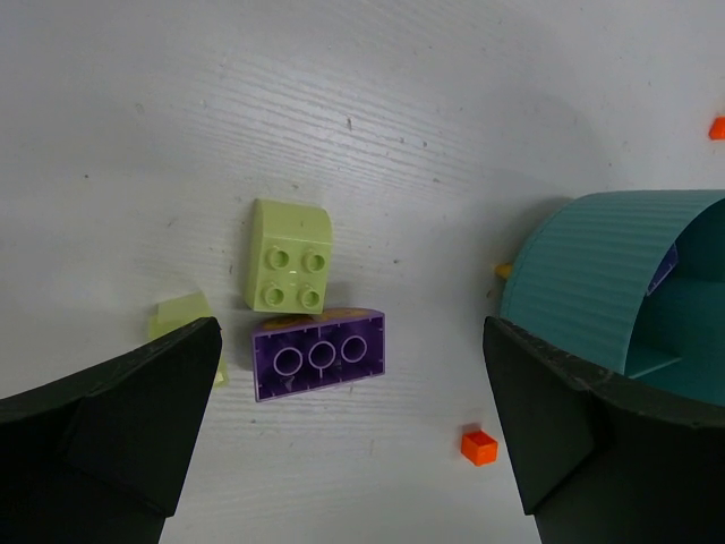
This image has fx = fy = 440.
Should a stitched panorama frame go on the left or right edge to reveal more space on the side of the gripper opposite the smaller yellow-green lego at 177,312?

Right.

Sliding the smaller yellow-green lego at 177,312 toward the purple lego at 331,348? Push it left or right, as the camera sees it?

Right.

